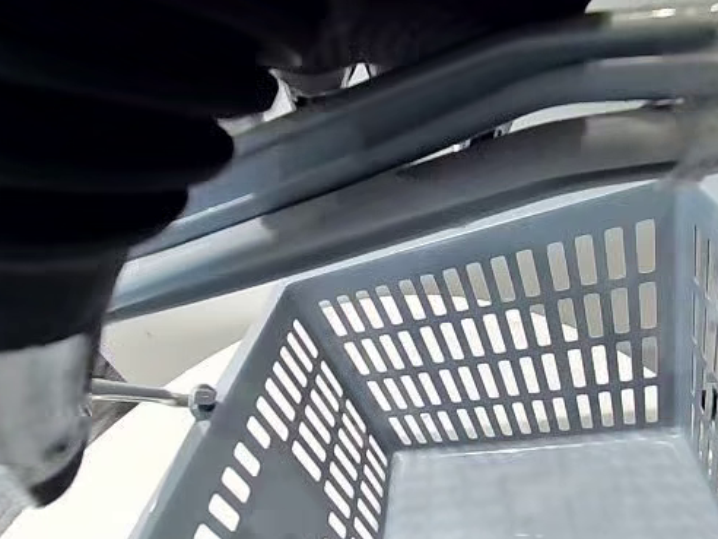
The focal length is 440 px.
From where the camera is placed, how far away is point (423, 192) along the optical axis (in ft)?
0.283

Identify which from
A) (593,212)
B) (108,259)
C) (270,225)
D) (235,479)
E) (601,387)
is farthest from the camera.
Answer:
(601,387)

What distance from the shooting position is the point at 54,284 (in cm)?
6.3

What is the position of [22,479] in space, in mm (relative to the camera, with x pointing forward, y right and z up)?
(91, -75, -47)

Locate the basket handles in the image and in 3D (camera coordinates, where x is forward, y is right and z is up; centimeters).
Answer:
[486, 113], at (7.9, 2.2, 2.7)

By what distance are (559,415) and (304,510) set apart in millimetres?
199

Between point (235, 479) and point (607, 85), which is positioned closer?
point (607, 85)

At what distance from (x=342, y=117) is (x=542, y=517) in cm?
31.6

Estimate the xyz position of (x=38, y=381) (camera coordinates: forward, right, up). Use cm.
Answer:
(7.9, -6.2, -2.2)

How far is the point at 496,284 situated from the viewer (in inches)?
11.62

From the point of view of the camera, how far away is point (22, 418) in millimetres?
82

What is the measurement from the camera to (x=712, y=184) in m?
0.228

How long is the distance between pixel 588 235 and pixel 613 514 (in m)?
0.176

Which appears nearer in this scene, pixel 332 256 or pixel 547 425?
pixel 332 256

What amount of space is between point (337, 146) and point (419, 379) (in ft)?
0.934

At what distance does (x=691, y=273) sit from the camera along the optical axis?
10.03 inches

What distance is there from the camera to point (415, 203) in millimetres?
87

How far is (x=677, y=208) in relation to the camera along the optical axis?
0.831 feet
